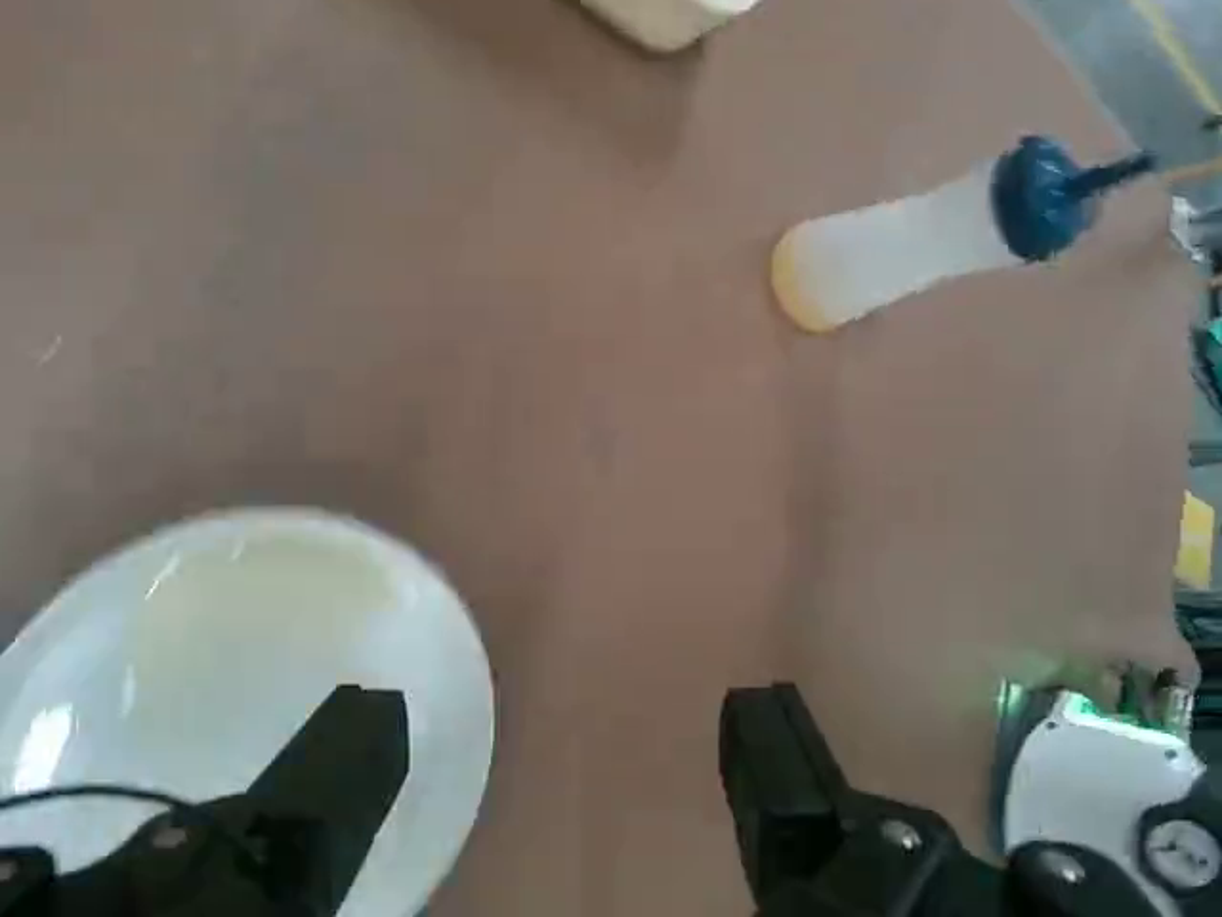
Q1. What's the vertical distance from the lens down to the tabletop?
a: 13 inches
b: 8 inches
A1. a: 13 inches

